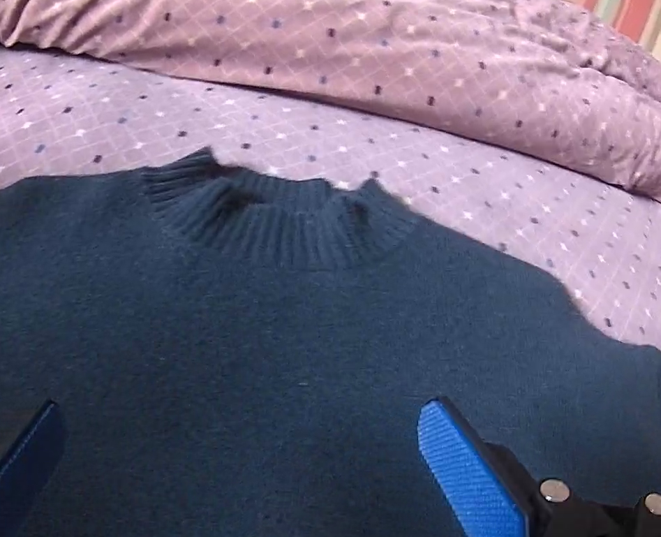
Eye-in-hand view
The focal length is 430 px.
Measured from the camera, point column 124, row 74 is 15 inches away.
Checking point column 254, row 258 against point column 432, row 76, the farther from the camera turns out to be point column 432, row 76.
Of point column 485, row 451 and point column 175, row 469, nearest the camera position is point column 485, row 451.
